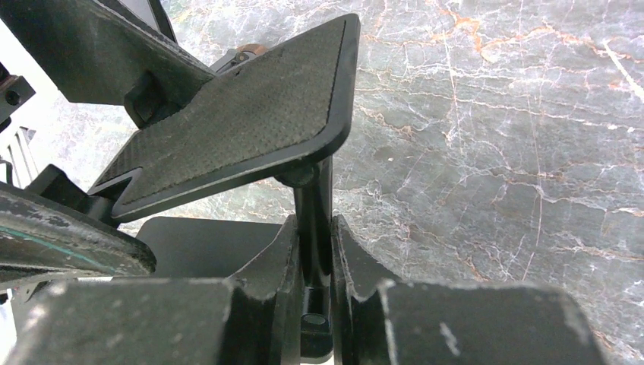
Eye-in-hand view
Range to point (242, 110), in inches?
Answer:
3 inches or so.
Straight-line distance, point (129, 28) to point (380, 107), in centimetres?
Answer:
Estimated: 16 centimetres.
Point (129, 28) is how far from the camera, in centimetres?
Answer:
About 12 centimetres from the camera.
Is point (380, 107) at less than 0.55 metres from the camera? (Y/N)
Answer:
Y
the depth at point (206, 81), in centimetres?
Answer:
It's 13 centimetres away.
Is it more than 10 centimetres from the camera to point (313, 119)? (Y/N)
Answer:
N
